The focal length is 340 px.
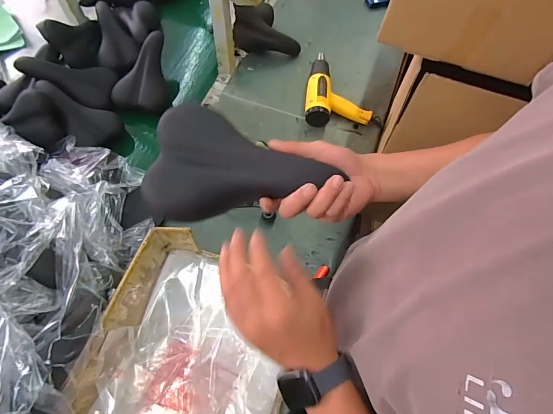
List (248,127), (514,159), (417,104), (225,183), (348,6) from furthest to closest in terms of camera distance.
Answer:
(348,6) → (248,127) → (417,104) → (225,183) → (514,159)

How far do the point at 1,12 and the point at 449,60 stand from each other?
4.730 ft

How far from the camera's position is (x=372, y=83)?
3.529 ft

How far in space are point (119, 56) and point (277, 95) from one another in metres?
0.531

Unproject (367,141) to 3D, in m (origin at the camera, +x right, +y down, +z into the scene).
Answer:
(0.266, -0.192, 0.995)

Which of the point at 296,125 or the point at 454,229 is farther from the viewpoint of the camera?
the point at 296,125

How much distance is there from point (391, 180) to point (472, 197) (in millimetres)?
195

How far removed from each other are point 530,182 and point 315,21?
1.160 m

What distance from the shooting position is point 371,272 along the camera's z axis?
0.351 meters

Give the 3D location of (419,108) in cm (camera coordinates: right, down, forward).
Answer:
(31.1, -21.4, 74.3)

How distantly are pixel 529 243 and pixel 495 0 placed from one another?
0.542 metres

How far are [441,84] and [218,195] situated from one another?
54.8 cm

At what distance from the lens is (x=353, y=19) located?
1204 mm

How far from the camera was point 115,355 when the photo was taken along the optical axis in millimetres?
595

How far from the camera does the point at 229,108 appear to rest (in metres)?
1.020

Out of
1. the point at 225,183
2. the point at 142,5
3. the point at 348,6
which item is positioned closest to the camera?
the point at 225,183

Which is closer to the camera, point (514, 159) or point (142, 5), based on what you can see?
point (514, 159)

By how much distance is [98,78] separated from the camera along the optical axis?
3.274 ft

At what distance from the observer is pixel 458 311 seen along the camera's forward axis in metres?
0.229

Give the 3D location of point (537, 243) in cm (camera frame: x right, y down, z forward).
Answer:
(14.6, 2.0, 19.2)

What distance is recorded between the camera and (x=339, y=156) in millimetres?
444

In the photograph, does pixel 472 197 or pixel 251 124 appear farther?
pixel 251 124

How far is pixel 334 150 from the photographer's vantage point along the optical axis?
1.455 ft
